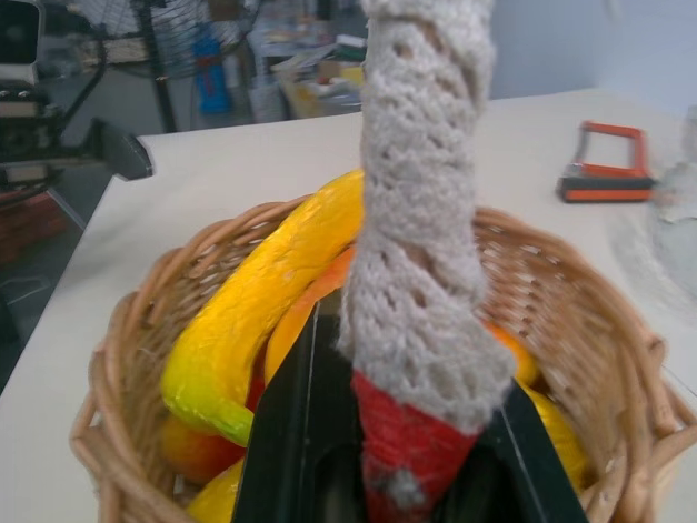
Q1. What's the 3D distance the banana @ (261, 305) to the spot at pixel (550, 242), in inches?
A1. Roughly 5.6 inches.

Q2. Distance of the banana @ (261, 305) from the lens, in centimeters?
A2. Roughly 16.5 centimeters.

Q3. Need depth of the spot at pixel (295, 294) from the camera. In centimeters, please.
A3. Roughly 17.2 centimeters.

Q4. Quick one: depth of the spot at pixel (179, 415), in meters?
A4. Roughly 0.148 meters.

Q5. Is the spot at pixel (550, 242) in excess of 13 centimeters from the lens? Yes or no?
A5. Yes.

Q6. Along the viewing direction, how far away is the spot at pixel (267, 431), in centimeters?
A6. Roughly 6.1 centimeters.

